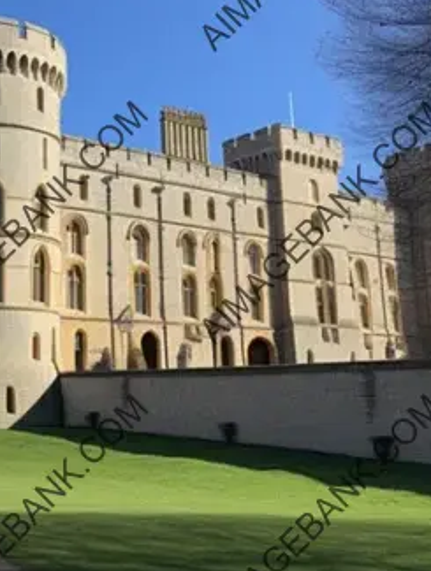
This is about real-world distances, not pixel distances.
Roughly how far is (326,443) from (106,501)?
1191 cm

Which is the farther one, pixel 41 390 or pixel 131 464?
pixel 41 390

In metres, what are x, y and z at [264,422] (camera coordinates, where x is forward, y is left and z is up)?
(32.60, -1.42, -4.02)

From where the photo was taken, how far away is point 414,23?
9.57m

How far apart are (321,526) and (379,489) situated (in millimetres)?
8932

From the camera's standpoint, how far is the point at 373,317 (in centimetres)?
6273

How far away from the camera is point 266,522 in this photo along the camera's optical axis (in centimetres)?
1704

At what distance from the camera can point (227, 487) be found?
81.3 ft

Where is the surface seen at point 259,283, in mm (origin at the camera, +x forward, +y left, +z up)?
(55605, -2243, 167)

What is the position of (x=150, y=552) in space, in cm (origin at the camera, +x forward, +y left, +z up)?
(1248, 77, -300)

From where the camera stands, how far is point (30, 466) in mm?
27864

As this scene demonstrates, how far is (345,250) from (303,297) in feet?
17.1

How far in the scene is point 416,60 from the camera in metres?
9.56

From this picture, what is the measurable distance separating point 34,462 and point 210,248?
86.3ft

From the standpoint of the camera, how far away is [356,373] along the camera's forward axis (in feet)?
98.6

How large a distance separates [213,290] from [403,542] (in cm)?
3884

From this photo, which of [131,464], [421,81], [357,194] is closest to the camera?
[421,81]

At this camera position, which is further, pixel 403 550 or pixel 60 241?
pixel 60 241

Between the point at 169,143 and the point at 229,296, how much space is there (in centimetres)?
851

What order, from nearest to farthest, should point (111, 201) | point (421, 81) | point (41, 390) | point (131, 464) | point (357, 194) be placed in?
point (421, 81) → point (357, 194) → point (131, 464) → point (41, 390) → point (111, 201)

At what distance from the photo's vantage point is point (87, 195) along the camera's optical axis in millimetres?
47986

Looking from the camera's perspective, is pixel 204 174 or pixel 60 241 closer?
pixel 60 241

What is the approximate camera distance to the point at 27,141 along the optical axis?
134ft
